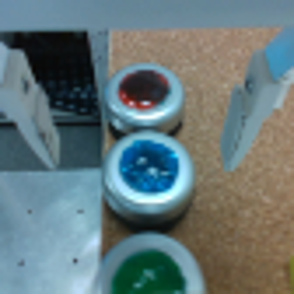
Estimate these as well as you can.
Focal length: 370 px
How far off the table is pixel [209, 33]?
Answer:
~0 mm
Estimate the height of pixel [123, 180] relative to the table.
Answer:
~40 mm
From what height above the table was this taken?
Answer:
~266 mm
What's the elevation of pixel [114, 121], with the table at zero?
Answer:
~23 mm
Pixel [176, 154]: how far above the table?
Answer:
~41 mm
